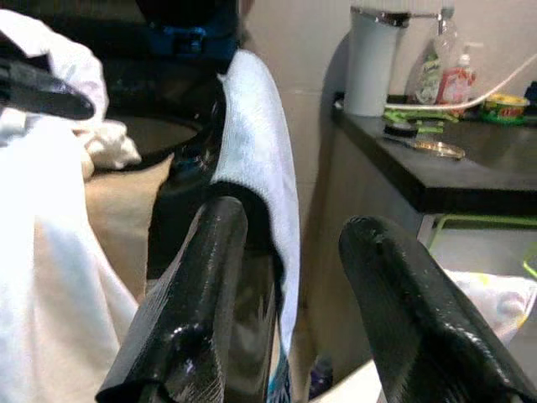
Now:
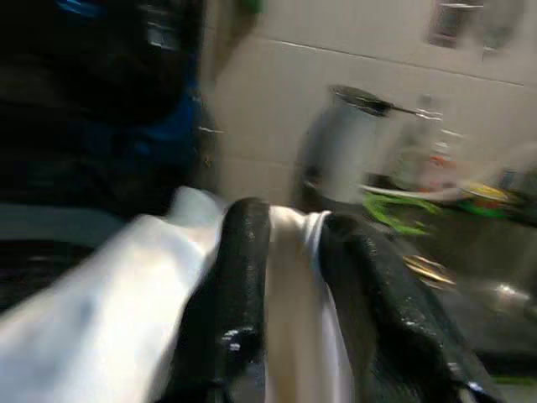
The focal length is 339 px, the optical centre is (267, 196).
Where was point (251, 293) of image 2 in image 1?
on the gripper
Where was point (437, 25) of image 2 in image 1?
out of view
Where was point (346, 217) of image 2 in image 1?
on the gripper
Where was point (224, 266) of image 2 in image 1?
on the gripper
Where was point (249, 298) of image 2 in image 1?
on the gripper
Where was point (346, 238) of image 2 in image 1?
on the gripper
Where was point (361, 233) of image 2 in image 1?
on the gripper
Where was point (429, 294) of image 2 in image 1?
on the gripper
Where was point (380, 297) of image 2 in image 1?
on the gripper
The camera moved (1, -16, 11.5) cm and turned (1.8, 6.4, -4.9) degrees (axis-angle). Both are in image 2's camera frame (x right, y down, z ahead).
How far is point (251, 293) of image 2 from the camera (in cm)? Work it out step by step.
Same point in image 1: it moves with the camera, so can't triangulate
Depth by eye ≈ 6.2 cm
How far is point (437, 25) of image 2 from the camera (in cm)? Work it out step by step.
Same point in image 1: out of view, so can't triangulate
Depth by eye ≈ 70.2 cm
